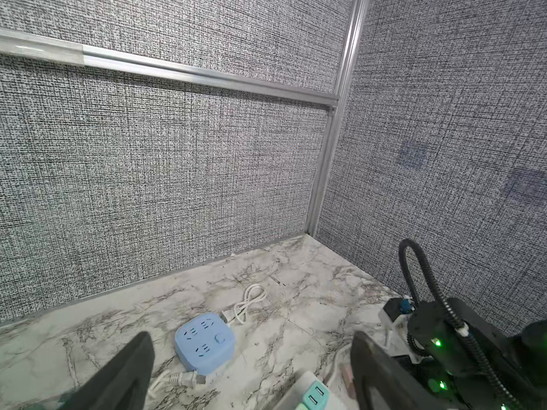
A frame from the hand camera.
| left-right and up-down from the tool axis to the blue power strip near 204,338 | Left 81 mm, down 308 mm |
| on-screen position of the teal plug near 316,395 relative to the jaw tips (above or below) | Below |
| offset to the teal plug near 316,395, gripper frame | Right 98 mm, down 278 mm, forward 119 mm |
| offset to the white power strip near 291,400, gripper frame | Right 69 mm, down 323 mm, forward 135 mm |
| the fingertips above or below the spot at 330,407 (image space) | Above |
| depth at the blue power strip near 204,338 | 433 mm |
